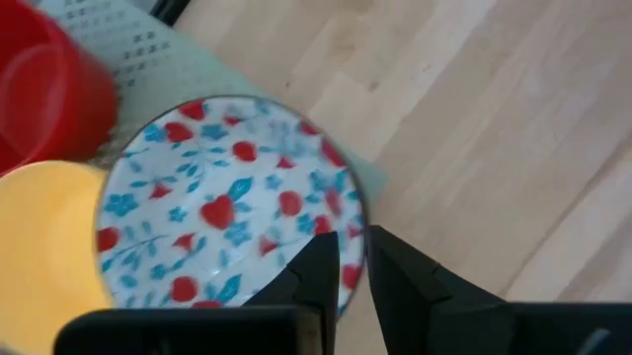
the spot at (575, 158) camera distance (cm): 32.6
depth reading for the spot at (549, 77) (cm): 33.2
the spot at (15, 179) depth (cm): 18.5
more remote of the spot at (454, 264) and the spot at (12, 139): spot at (454, 264)
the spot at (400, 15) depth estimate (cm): 35.4
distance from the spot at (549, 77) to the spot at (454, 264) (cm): 22.1
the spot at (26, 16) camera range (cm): 21.2
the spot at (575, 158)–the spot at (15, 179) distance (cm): 46.5
